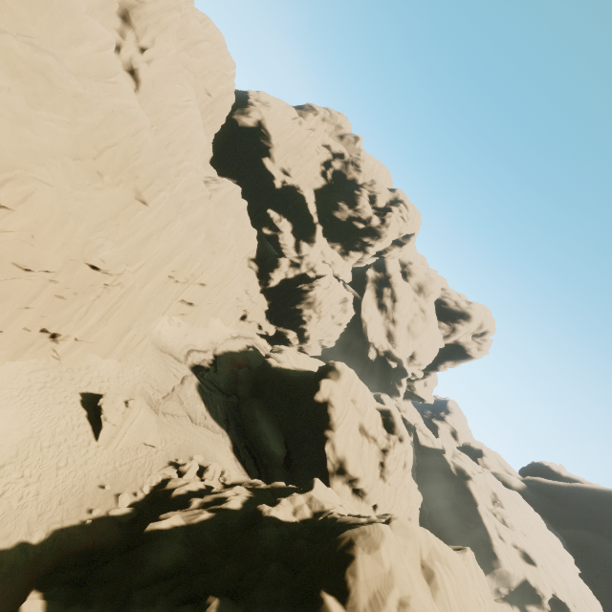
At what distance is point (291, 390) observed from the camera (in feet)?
108

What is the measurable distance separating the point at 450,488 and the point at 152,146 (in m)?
66.6

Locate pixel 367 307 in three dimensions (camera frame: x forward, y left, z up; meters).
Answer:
(69.62, -14.03, -0.33)

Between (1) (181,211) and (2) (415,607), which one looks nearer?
(2) (415,607)

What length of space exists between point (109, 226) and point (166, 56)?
75.6ft

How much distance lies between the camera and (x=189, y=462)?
19594 mm

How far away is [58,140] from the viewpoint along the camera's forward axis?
15.5m

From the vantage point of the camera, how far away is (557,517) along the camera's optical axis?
67.2 m

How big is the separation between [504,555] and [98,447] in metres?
53.7

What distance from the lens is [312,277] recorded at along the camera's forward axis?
5294cm

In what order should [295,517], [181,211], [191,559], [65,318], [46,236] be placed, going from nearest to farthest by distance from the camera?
[191,559] → [46,236] → [295,517] → [65,318] → [181,211]

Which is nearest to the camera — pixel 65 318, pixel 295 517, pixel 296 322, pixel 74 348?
pixel 295 517

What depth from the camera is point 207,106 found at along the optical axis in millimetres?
44750

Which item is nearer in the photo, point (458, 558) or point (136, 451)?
point (458, 558)

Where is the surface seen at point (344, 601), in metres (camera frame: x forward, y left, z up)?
(9.82, -1.24, -9.47)

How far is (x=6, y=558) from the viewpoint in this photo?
1112 centimetres

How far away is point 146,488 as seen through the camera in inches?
666

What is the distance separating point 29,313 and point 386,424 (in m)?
30.1

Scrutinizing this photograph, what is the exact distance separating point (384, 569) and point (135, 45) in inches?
1754

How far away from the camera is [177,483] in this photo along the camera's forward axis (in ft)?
57.8

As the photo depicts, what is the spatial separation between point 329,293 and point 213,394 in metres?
29.5

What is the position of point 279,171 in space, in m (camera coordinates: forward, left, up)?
(53.41, 4.59, 23.45)
